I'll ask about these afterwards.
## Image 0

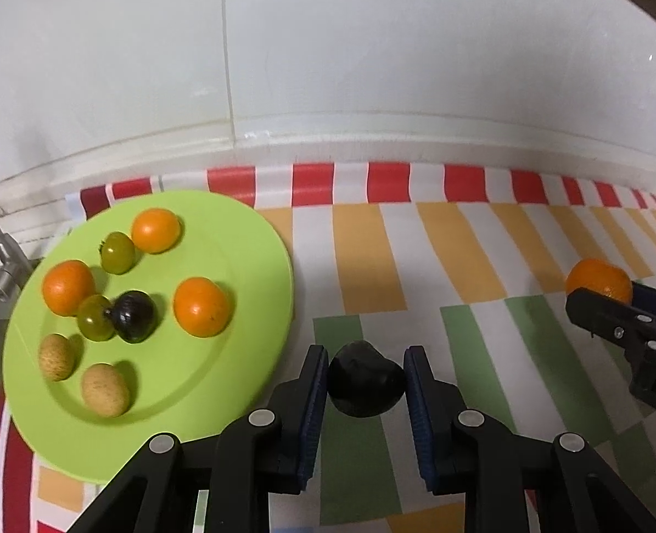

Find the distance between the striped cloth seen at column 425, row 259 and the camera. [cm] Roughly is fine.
Approximately 23 cm
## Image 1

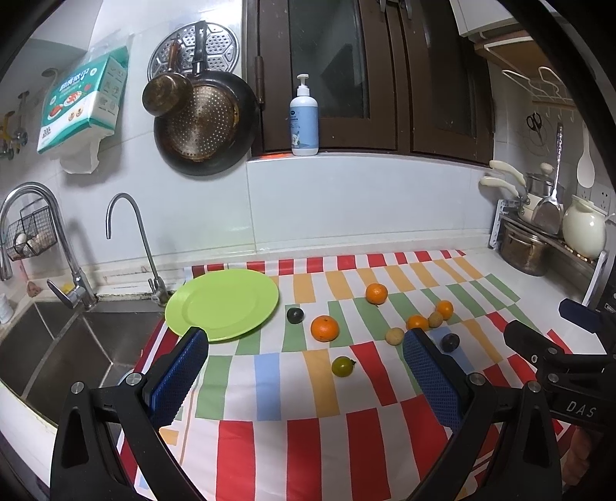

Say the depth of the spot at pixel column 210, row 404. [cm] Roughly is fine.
Approximately 24 cm
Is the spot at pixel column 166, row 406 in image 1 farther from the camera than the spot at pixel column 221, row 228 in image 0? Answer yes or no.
No
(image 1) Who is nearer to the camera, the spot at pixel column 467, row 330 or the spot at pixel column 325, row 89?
The spot at pixel column 467, row 330
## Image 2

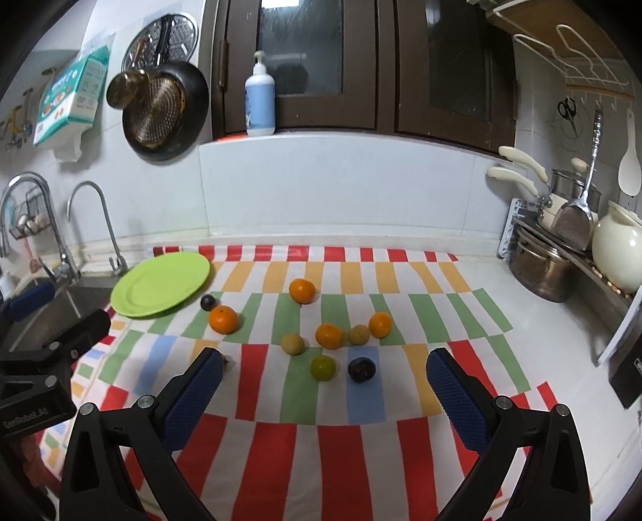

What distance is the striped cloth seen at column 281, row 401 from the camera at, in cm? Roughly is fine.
Approximately 24 cm
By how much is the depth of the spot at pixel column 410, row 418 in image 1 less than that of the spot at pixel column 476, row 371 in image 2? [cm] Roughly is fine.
5 cm
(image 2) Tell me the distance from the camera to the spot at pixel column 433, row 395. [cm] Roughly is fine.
Approximately 24 cm
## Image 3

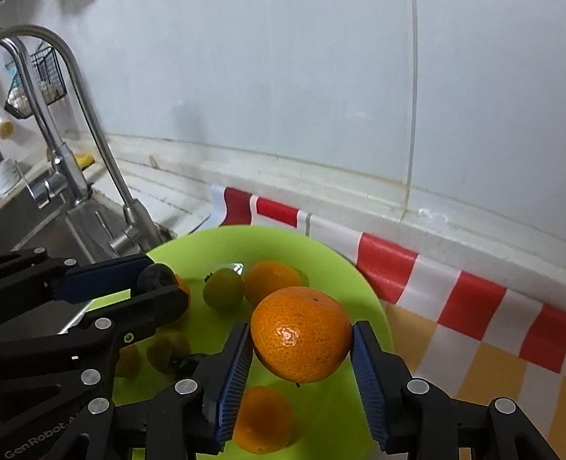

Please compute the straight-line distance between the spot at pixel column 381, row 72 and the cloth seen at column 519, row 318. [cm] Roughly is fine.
Approximately 18 cm
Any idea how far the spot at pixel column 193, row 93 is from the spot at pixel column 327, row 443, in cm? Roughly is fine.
Approximately 29 cm
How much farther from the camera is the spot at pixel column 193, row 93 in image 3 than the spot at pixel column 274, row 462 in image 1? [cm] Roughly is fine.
8 cm
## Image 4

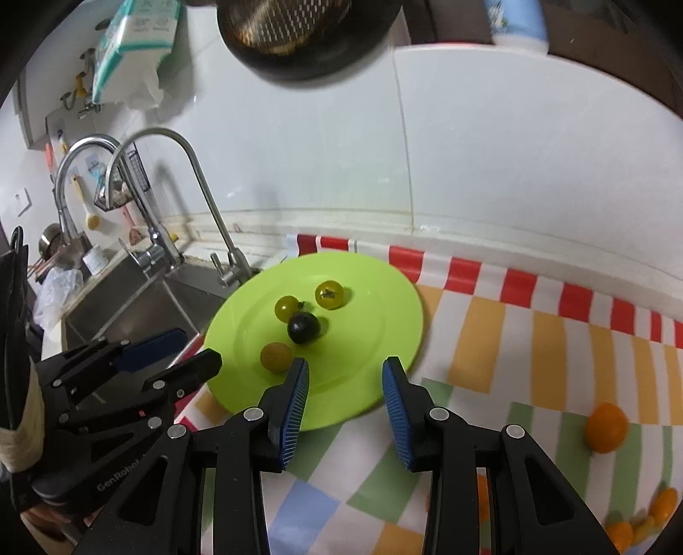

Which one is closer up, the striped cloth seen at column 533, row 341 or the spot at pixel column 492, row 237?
The striped cloth seen at column 533, row 341
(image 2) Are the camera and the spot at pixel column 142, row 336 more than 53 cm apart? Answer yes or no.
No
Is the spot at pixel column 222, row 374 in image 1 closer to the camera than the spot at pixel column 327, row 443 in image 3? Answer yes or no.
No
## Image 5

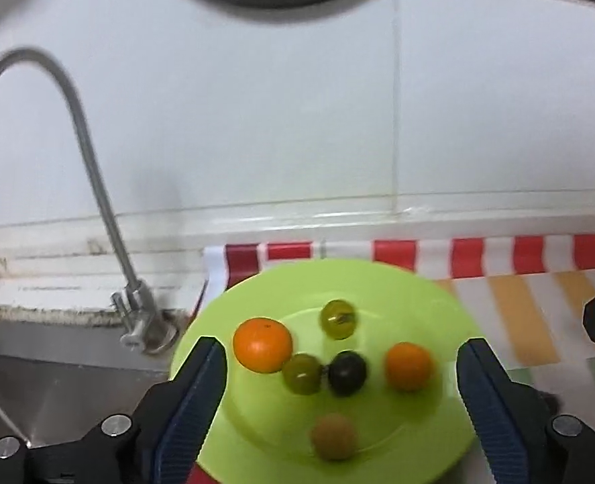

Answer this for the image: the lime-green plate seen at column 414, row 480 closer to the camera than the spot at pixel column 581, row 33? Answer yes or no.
Yes
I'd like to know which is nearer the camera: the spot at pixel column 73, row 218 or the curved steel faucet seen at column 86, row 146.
The curved steel faucet seen at column 86, row 146
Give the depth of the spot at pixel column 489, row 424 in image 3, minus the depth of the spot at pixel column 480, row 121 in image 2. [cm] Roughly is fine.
-38 cm
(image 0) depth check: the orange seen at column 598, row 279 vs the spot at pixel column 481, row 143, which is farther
The spot at pixel column 481, row 143
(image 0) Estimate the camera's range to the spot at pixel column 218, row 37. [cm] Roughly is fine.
Approximately 20 cm
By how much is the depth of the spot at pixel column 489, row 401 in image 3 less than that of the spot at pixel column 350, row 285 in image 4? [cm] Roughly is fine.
17 cm
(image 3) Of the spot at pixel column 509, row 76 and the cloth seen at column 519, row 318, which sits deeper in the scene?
The cloth seen at column 519, row 318
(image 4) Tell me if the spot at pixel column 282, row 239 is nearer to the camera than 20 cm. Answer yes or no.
No
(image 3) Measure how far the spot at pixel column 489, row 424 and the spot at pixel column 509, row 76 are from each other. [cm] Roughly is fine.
Approximately 15 cm
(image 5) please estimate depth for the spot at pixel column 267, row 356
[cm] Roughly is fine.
Approximately 27 cm
